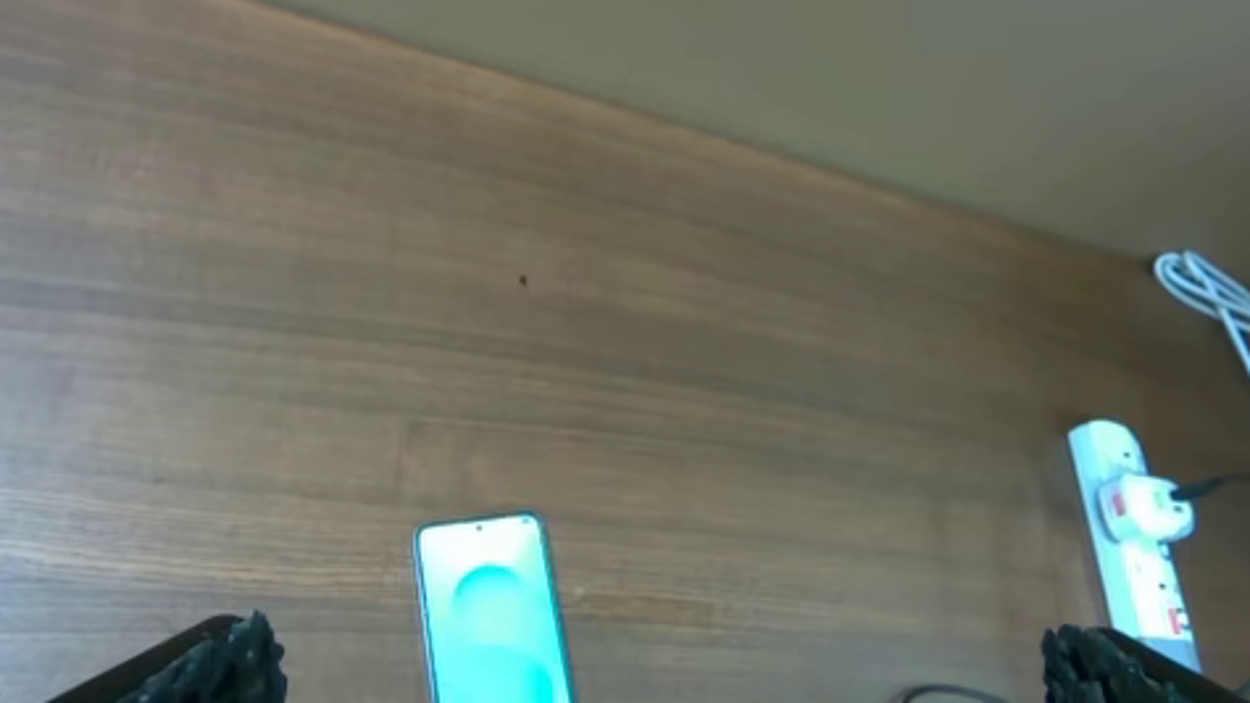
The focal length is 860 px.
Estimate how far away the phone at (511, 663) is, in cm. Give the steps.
True size ≈ 6.9 cm
Edge pixels: (430, 675), (566, 656)
Size in the image = √((566 − 430)² + (675 − 656)²) = 137 px
Distance = focal length × true size / size in the image = 860 × 6.9 / 137 = 43.3 cm
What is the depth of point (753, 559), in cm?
53.4
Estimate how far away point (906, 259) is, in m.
0.72
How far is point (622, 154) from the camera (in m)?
0.64
